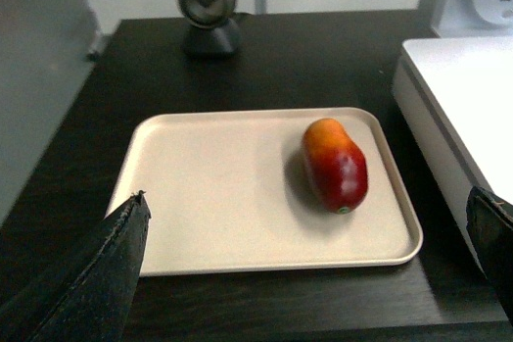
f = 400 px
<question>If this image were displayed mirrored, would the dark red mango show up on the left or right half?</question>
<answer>Left</answer>
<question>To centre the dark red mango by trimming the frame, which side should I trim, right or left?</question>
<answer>Left</answer>
